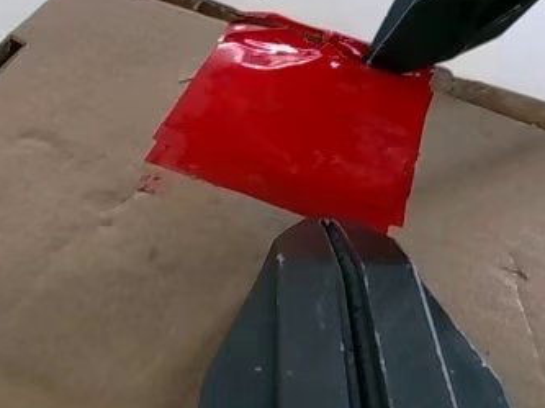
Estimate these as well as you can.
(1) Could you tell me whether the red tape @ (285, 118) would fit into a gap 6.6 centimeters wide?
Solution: Yes
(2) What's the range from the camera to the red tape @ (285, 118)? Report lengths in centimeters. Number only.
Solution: 12.6
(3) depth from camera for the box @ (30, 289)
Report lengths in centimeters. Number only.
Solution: 9.4
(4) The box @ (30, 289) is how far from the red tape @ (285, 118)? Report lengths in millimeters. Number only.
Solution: 57
